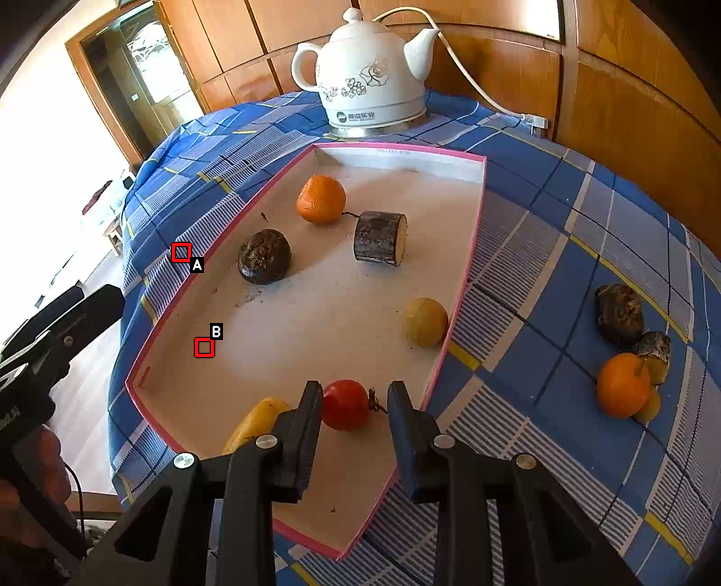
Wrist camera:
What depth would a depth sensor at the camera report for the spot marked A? Approximately 245 millimeters
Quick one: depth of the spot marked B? Approximately 185 millimeters
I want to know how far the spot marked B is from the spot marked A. Approximately 128 millimeters
